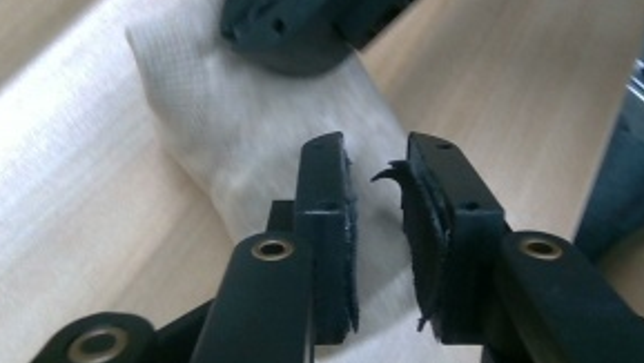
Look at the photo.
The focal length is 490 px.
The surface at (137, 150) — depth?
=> 135 millimetres
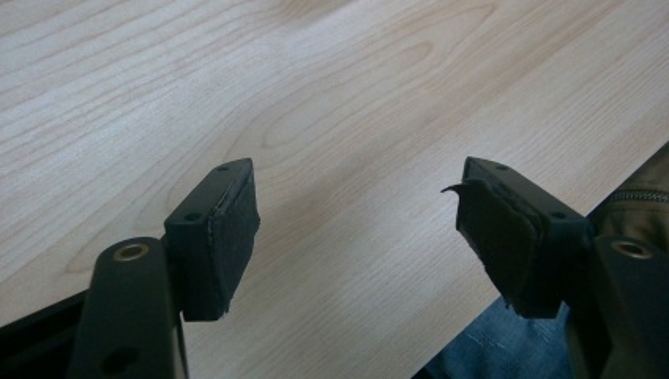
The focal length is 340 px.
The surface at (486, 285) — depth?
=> 173 millimetres
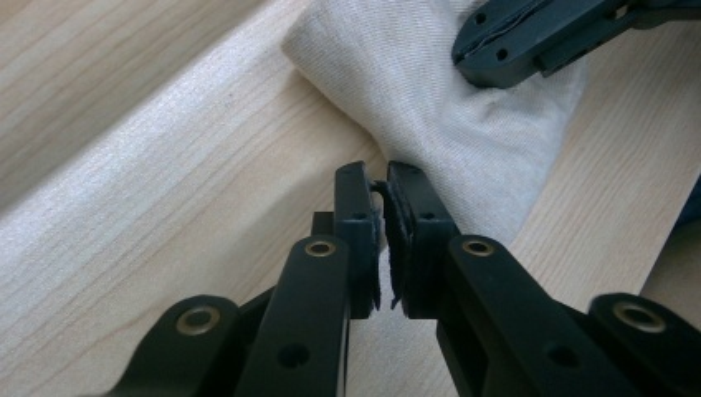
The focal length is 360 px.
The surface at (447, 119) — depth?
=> 95 millimetres
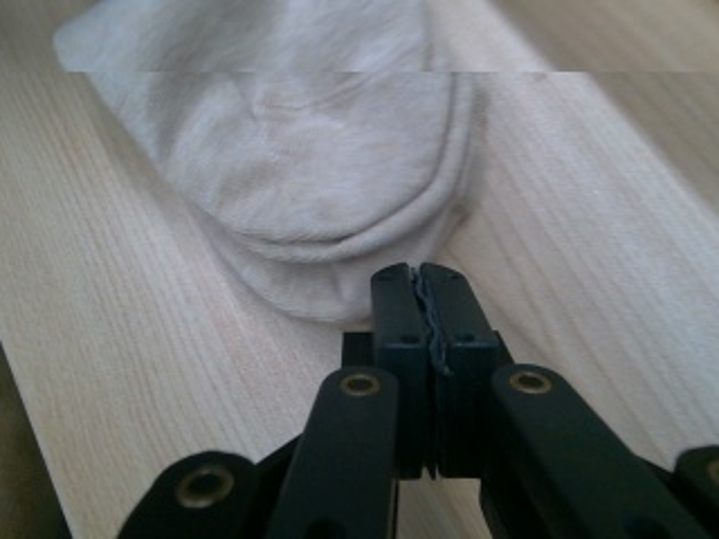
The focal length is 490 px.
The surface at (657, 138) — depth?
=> 116 millimetres
